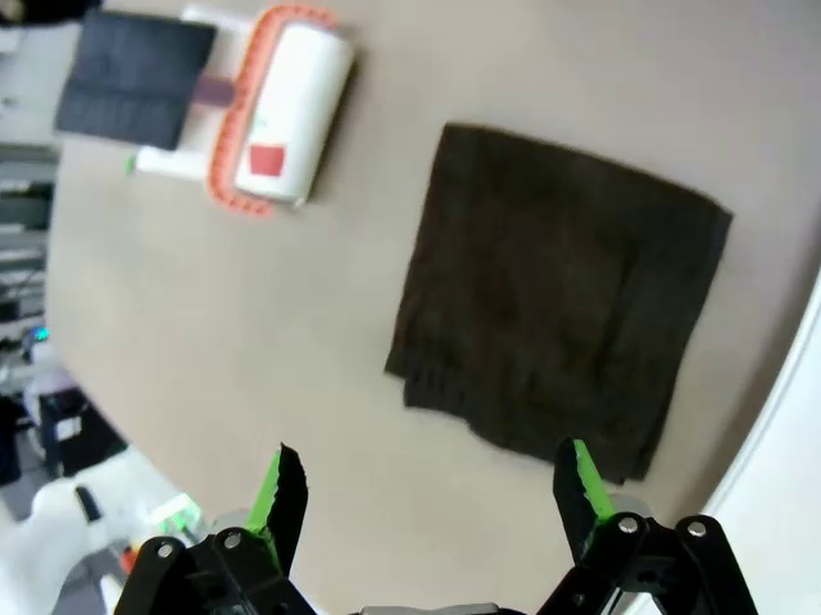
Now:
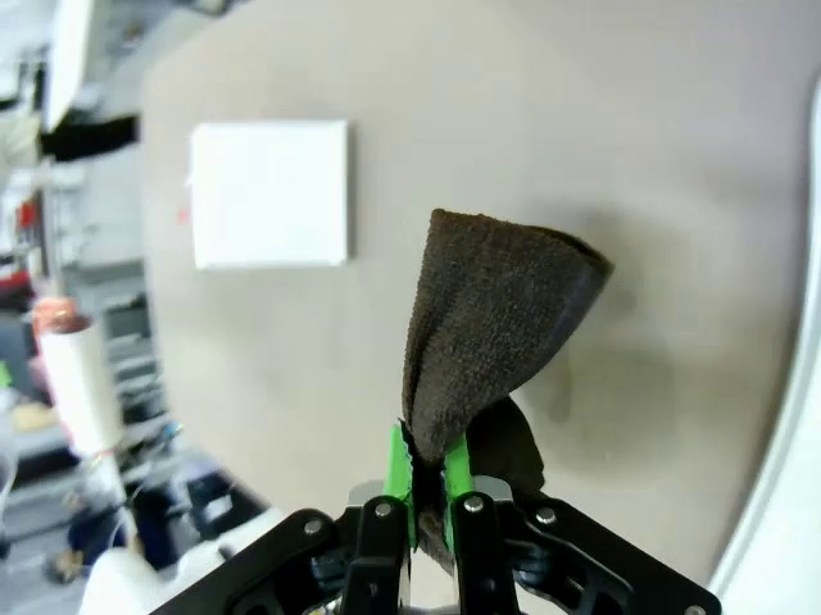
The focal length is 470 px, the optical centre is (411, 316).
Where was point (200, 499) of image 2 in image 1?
[50, 416]
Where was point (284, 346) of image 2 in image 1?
[197, 287]
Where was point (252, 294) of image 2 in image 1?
[174, 219]
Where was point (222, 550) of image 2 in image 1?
[80, 490]
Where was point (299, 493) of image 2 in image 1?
[176, 449]
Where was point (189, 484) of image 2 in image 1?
[41, 398]
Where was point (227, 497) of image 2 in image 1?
[77, 419]
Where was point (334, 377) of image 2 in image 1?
[249, 335]
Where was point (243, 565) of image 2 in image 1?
on the gripper
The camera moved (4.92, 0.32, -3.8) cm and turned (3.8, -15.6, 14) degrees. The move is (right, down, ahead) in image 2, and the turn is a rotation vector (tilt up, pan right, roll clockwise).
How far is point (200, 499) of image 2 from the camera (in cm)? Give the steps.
In image 1: (50, 416)
Lens distortion: too large to triangulate
Estimated depth ~ 185.2 cm
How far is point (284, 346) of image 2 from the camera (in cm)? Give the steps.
In image 1: (197, 287)
Lens distortion: too large to triangulate
Estimated depth ~ 44.6 cm
